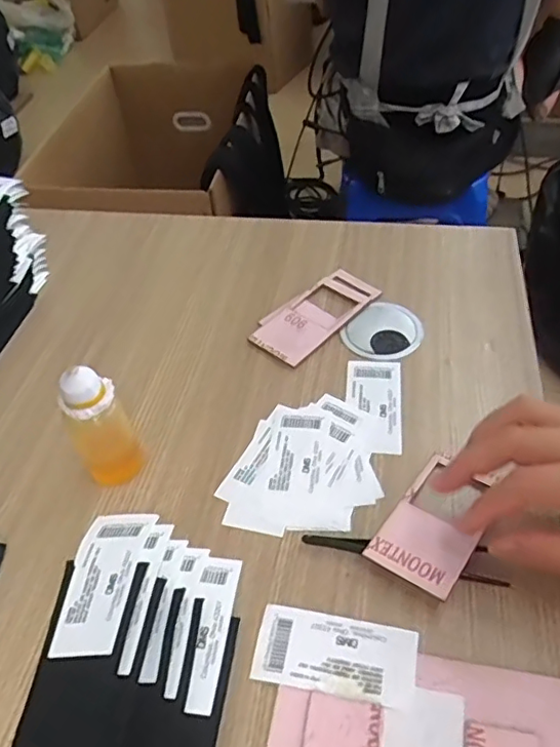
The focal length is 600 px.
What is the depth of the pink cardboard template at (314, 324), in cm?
50.1
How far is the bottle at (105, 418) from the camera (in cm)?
37.7
